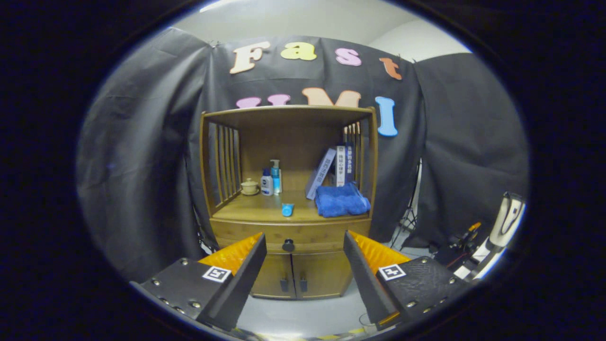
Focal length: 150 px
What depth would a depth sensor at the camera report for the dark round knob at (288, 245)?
about 0.408 m
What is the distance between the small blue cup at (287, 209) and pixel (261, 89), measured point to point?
about 0.771 m
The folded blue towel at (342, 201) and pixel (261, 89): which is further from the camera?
pixel (261, 89)
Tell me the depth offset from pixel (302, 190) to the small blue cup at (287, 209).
about -0.309 m
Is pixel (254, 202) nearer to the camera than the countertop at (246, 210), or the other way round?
the countertop at (246, 210)
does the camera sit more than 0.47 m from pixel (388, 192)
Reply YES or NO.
YES
